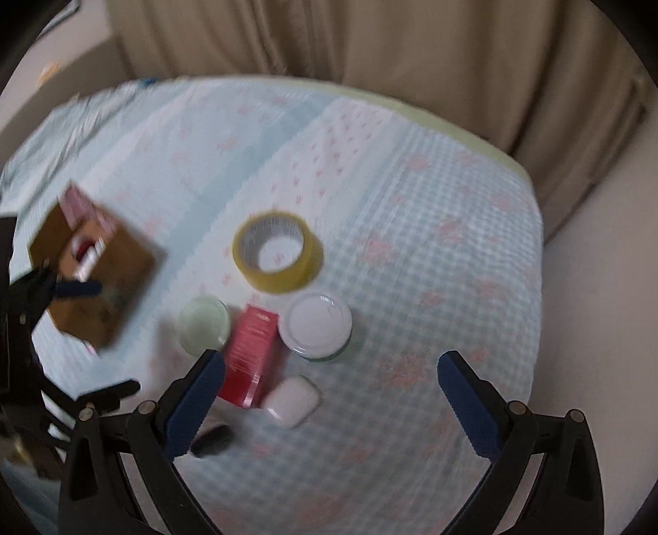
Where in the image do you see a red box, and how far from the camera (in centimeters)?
[251,356], 22.6 centimeters

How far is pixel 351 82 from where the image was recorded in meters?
0.542

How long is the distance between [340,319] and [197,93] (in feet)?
2.645

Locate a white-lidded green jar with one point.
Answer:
[317,325]

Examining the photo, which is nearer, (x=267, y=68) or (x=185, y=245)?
(x=185, y=245)

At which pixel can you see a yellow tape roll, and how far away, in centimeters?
(278,251), 31.3 centimeters

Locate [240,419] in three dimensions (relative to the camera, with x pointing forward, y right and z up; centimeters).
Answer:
(22.7, -9.4, -14.9)

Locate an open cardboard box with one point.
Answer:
(95, 272)

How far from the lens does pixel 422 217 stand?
0.338m

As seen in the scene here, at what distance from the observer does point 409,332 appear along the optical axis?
27.0 cm

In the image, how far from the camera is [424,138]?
1.376 ft

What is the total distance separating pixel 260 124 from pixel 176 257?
32.0 centimetres

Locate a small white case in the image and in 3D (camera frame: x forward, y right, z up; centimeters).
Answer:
[293,401], at (22.7, -3.5, -12.1)

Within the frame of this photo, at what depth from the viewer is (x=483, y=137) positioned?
1.604 feet

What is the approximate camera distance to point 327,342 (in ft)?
0.734

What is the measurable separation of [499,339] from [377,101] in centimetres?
54.2

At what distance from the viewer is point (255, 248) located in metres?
0.293

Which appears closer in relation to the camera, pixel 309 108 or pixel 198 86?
pixel 309 108

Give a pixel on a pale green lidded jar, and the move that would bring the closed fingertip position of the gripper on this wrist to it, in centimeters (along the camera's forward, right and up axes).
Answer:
[204, 325], offset (11.6, -13.5, -1.4)

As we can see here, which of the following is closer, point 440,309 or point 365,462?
point 365,462

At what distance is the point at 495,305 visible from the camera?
11.08 inches

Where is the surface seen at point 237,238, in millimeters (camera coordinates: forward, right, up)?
(273, -105, 46)

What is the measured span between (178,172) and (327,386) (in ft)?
1.448
